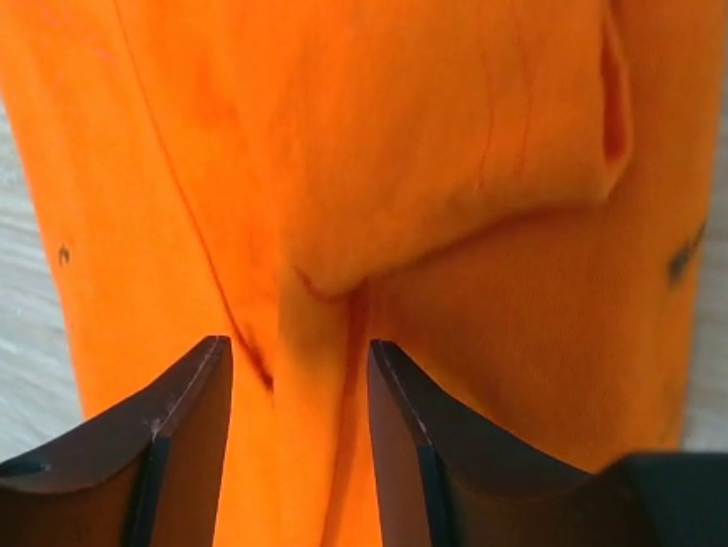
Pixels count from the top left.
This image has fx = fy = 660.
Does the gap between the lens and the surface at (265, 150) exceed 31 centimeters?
Nope.
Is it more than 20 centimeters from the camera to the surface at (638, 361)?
Nope.
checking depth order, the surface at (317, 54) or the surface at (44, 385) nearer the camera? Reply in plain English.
The surface at (317, 54) is closer.
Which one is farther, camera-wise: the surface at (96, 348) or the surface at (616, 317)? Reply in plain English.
That would be the surface at (96, 348).
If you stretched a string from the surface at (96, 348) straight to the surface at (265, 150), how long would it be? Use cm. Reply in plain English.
Around 11.6 centimeters.
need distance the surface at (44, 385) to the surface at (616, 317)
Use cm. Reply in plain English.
They're about 23.4 centimeters apart.
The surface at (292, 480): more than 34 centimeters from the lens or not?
Nope.
